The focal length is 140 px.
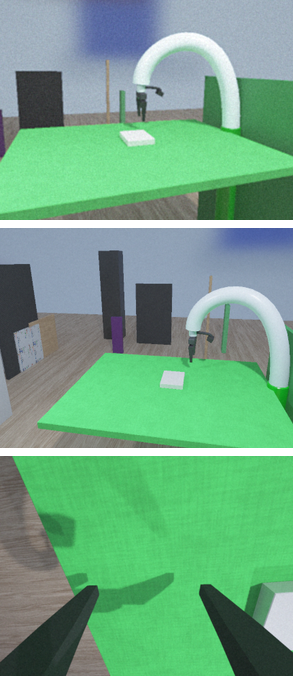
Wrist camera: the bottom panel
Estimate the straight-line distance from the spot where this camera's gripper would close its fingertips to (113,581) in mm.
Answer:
66

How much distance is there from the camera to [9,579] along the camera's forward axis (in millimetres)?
1056

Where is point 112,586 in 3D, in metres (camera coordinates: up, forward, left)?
(-0.027, 0.189, 0.046)

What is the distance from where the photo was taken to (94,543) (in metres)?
0.162

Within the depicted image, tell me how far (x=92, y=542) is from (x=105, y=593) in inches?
2.82

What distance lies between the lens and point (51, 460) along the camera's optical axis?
0.129m

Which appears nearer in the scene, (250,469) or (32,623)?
(250,469)

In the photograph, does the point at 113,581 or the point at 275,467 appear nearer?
the point at 275,467

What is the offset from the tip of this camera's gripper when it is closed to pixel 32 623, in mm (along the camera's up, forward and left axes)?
(-489, 1128, 1011)

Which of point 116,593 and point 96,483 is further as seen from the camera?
point 116,593

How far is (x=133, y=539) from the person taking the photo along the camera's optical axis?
15.9 centimetres

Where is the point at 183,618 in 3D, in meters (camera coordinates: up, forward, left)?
(-0.077, 0.209, -0.055)

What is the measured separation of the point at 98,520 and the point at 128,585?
0.087 m

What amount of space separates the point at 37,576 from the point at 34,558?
140 mm

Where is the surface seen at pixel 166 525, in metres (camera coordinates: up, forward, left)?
(0.042, 0.150, -0.021)

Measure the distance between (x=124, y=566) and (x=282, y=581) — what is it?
19.4cm

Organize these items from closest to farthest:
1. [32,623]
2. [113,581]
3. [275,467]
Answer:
[275,467], [113,581], [32,623]

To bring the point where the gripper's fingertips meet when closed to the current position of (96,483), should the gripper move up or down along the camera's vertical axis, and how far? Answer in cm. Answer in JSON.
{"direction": "up", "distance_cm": 10.0}

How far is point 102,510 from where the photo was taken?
0.146 m

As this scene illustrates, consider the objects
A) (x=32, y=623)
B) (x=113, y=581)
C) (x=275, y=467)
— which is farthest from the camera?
(x=32, y=623)

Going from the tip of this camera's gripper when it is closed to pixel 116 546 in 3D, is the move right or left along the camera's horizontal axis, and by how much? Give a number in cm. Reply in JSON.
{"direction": "left", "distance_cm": 3.6}

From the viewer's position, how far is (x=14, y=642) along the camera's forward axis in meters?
1.391

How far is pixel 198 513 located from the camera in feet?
0.471

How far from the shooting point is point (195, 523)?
14.8 centimetres

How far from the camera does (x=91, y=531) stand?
0.156 metres

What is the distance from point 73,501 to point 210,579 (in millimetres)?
176

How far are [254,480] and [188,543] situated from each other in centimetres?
7.8
